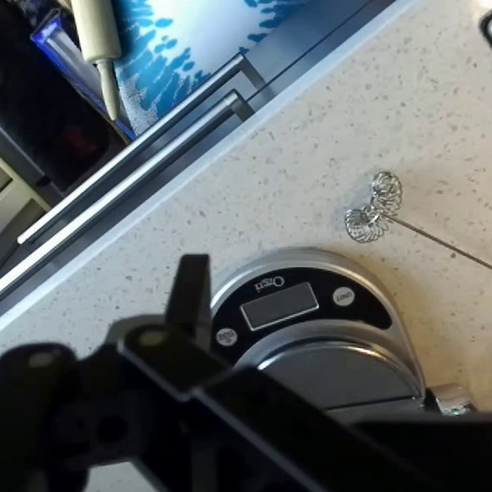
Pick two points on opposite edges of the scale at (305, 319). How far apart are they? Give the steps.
Real span ~ 16.4 cm
Opposite edges: (226, 279), (422, 378)
Apparent span = sqrt((422 - 226)**2 + (378 - 279)**2) = 220 px
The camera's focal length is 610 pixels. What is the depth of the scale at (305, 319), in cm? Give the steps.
Distance = focal length * real span / apparent span = 610 * 16.4 / 220 = 45.5 cm
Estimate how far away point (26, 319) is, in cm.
46.7
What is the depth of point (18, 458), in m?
0.085
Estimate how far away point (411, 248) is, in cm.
43.9
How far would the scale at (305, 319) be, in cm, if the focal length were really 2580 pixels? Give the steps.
Distance = focal length * real span / apparent span = 2580 * 16.4 / 220 = 192.3 cm
